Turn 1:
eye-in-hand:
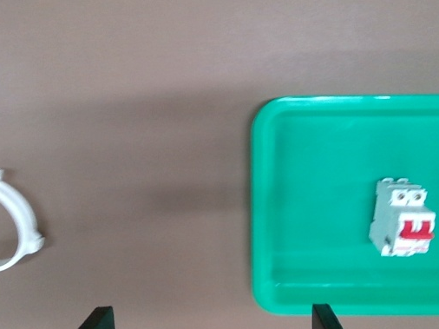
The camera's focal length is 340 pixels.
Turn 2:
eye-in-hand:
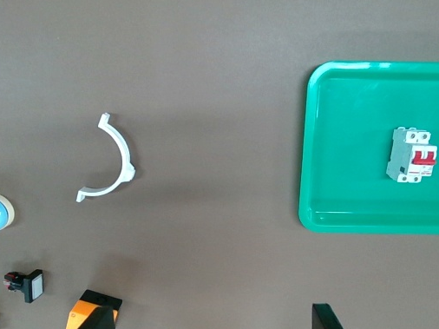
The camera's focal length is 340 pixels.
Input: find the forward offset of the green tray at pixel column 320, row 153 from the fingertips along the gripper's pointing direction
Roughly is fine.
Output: 381 mm
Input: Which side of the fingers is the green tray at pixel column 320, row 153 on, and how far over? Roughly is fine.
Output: 150 mm to the right
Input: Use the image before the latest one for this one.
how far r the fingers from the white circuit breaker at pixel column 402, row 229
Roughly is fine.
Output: 246 mm
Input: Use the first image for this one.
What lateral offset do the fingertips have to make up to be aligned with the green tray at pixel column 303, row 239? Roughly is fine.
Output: 96 mm to the right
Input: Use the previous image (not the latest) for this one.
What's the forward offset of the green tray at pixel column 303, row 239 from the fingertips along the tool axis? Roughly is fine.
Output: 247 mm
